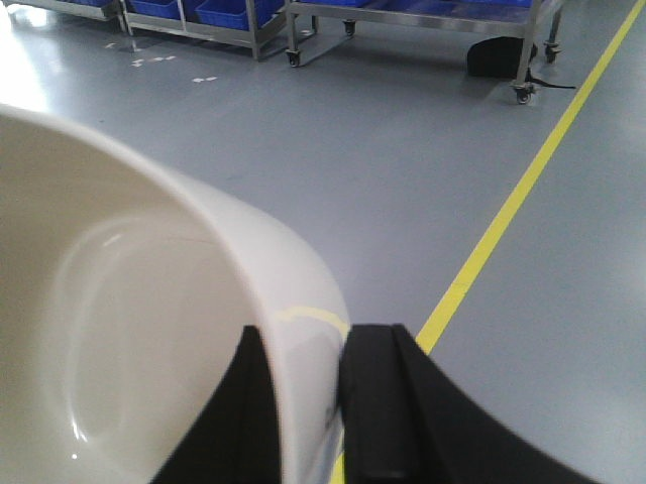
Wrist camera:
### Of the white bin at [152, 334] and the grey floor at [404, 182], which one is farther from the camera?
the grey floor

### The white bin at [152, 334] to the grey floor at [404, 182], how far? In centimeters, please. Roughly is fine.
approx. 186 centimeters

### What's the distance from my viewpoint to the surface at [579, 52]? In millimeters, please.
approx. 2968 millimeters

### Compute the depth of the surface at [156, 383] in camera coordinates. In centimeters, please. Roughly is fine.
approx. 16 centimeters

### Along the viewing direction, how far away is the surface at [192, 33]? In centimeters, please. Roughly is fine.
approx. 333 centimeters

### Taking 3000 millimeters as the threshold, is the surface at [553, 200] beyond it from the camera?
no

